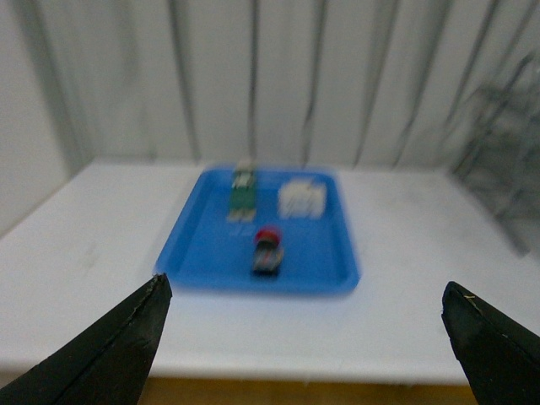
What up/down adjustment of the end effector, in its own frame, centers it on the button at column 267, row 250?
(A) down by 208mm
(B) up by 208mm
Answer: (A)
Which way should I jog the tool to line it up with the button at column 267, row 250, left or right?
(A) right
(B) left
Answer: (B)
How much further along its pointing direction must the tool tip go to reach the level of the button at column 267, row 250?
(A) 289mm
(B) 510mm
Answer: (A)
